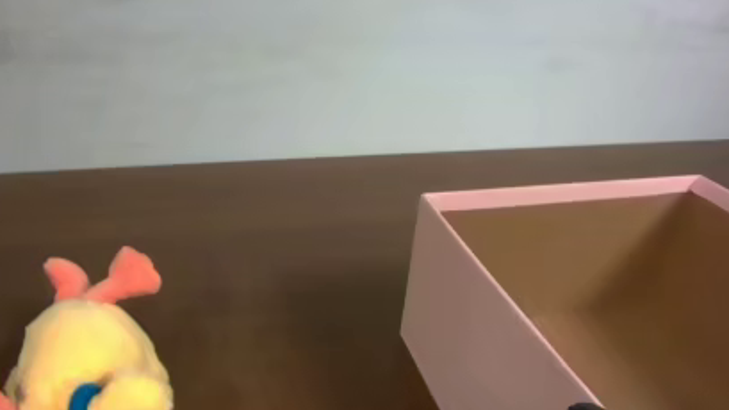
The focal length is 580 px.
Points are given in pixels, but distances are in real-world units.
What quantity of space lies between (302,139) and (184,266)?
0.801ft

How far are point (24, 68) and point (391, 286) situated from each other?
40.5 cm

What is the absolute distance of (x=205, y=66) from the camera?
1.880 ft

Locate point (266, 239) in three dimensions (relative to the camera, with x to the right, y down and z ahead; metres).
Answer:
(-0.083, 0.029, 0.478)

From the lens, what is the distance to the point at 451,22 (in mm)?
627

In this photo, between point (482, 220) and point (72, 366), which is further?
point (482, 220)

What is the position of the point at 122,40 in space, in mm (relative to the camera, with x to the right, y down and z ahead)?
(-234, -159, 540)

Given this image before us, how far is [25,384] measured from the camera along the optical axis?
245mm

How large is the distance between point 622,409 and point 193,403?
242 mm

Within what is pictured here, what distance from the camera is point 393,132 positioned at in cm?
66.2

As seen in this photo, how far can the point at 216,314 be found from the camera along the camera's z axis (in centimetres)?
38.5

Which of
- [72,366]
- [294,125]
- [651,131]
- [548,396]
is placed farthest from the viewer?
[651,131]

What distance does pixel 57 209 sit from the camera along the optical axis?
0.497 meters

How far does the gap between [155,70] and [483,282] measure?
42.2 centimetres

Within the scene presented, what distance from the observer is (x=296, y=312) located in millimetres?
395

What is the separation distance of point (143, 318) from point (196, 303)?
0.038 meters

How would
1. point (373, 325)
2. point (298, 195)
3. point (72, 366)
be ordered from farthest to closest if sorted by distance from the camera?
point (298, 195)
point (373, 325)
point (72, 366)

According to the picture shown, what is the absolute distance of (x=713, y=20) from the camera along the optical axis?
717 mm

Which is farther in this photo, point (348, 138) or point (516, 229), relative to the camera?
point (348, 138)

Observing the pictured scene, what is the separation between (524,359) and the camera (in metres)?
0.243

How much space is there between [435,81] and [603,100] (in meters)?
0.213

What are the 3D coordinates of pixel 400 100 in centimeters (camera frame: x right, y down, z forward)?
(3.6, -11.3, 64.7)

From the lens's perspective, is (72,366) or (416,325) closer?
(72,366)
